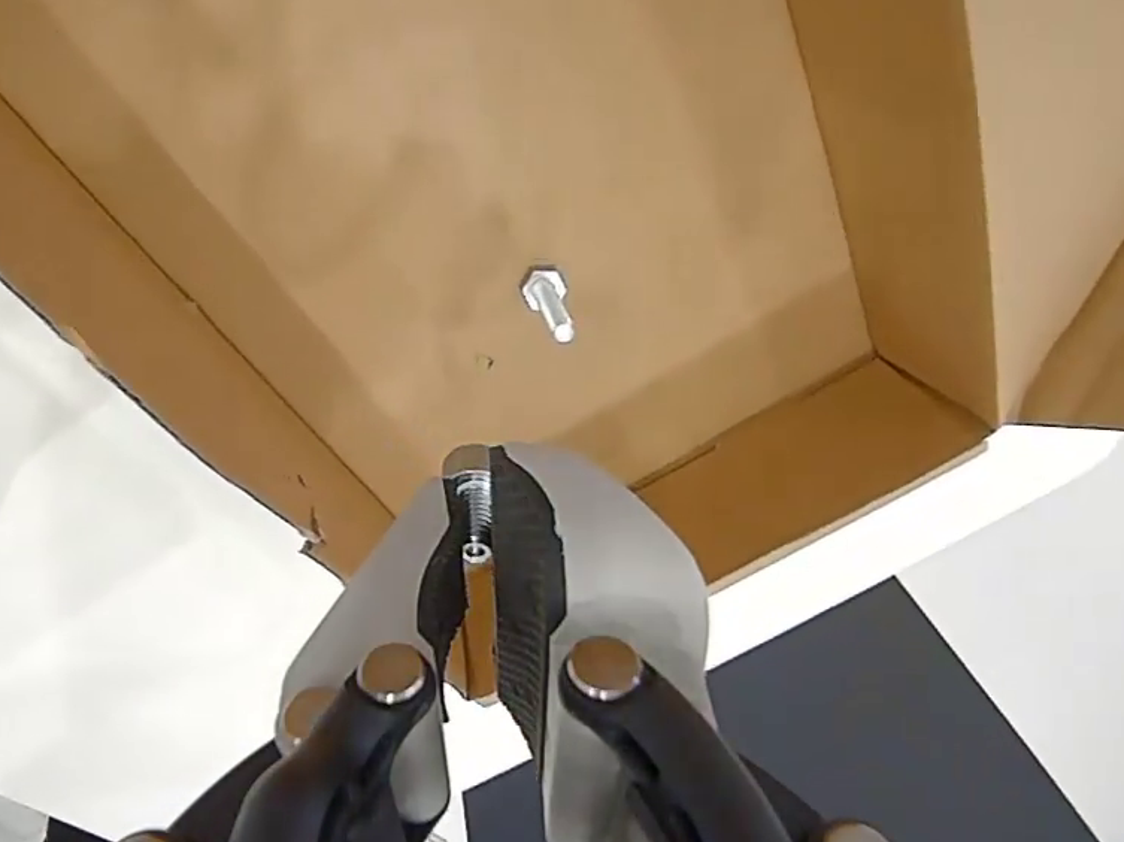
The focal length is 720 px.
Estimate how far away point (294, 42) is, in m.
0.19
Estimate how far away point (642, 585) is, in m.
0.10
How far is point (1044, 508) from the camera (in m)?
1.56
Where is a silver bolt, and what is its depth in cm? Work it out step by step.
Position in the image: (542, 290)
Endpoints: (536, 266), (561, 342)
Span in the image = √((561 - 536)² + (342 - 266)²) = 80 px
True span ≈ 2.7 cm
Depth = focal length · true span / span in the image = 720 · 2.7 / 80 = 24.3 cm
